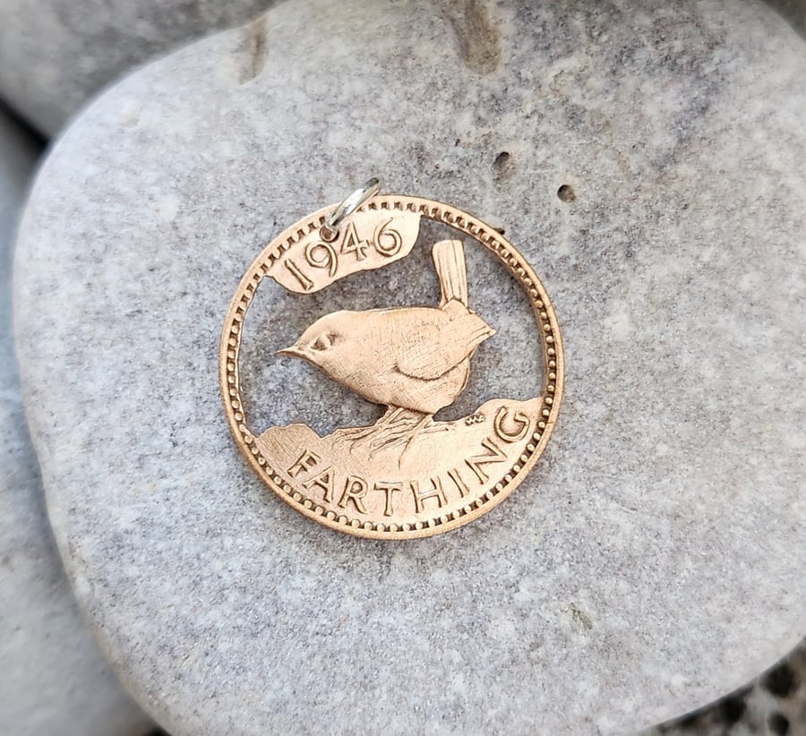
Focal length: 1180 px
<question>Depth of the silver jump ring near (351, 205) from the viewer? (Unit: cm)</question>
<answer>6.9</answer>
<question>Quick check: width of the outer coin ring near (544, 331)? (Unit: cm)</question>
<answer>2.0</answer>
<question>What distance separates the outer coin ring near (544, 331) from the camera? (Unit: cm)</question>
<answer>7.1</answer>
<question>Find the distance between the wren bird engraving and the camera. (Unit: cm)</question>
<answer>6.9</answer>
<question>Not the length, the width: how wide is the coin pendant? (Unit: cm)</question>
<answer>2.0</answer>
<question>I'd like the distance from the camera to the coin pendant. (Unit: cm)</question>
<answer>6.9</answer>
